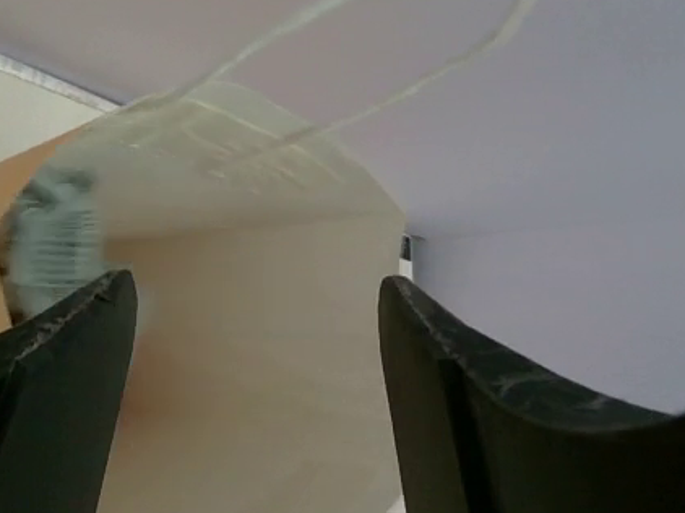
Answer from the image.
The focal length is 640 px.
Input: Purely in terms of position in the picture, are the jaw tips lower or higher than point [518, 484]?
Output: higher
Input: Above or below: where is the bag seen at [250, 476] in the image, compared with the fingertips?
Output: below
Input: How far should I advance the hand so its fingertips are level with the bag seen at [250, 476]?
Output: 0.011 m
